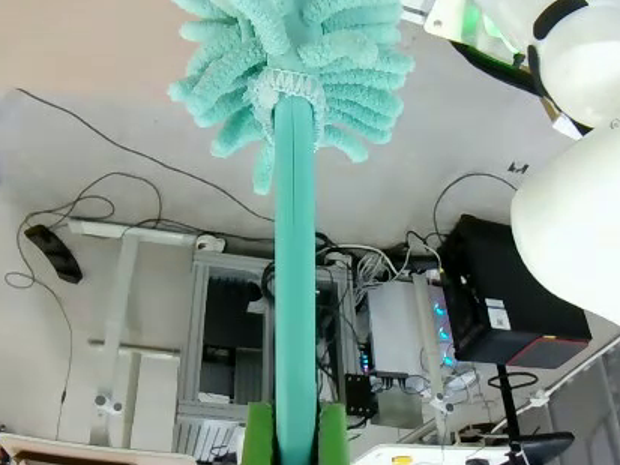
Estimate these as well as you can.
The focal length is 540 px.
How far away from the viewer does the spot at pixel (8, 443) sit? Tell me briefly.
It's about 1.37 m away.
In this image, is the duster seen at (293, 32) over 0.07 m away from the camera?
Yes
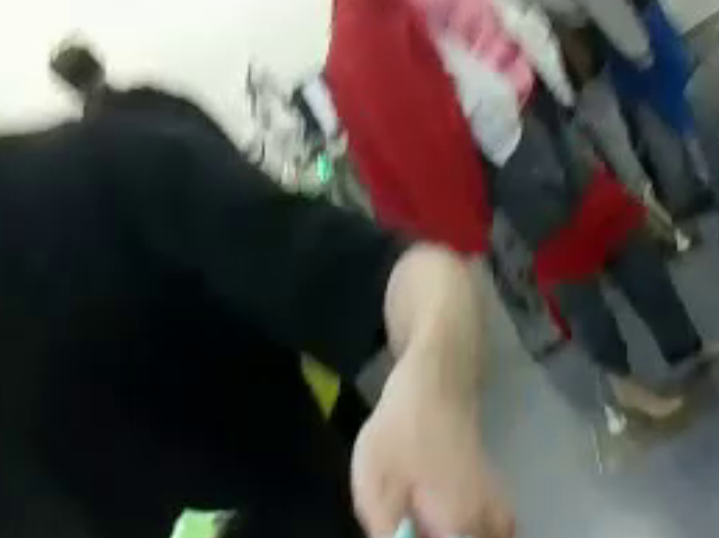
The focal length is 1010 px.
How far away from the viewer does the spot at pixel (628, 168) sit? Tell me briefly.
It's about 3.32 m away.
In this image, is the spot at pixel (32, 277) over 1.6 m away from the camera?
No
